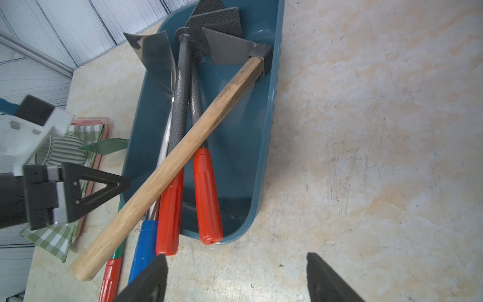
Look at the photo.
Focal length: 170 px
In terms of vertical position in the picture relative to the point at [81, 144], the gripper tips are further down.
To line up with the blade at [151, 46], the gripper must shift left.
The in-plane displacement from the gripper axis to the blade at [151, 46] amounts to 13.8 cm to the left and 11.7 cm up.
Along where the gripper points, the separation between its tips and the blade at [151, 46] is 24.6 cm.
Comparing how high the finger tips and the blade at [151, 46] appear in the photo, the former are lower.
